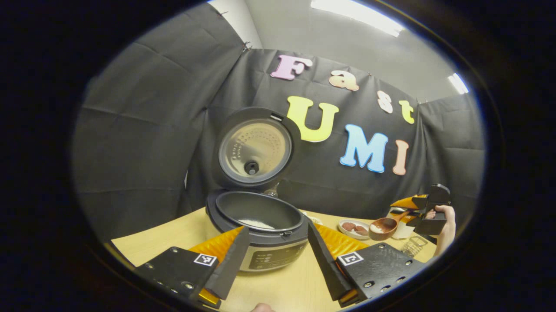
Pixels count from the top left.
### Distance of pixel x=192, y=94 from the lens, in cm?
Pixel x=192, y=94 appears at a camera distance of 68.1 cm.

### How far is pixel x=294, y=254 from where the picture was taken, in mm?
Pixel x=294, y=254 sits 236 mm from the camera.

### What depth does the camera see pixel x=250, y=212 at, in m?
Relative to the camera, pixel x=250, y=212 sits at a depth of 0.410 m.

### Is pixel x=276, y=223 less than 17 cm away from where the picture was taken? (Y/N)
N

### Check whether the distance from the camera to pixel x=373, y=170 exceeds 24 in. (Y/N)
Y

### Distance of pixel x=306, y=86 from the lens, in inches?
Measured from the camera, pixel x=306, y=86 is 38.2 in away.

